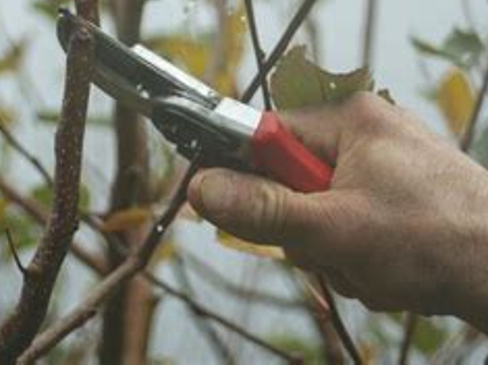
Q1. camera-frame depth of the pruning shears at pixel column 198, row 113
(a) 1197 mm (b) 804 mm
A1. (b) 804 mm

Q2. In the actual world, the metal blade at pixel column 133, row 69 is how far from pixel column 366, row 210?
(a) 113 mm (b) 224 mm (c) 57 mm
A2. (a) 113 mm

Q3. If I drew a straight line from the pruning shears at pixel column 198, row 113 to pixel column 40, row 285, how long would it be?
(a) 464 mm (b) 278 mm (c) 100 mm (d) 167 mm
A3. (c) 100 mm

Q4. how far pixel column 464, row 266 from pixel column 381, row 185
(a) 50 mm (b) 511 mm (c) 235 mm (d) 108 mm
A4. (a) 50 mm

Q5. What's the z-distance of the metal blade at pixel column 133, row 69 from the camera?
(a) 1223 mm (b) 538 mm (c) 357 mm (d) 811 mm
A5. (d) 811 mm

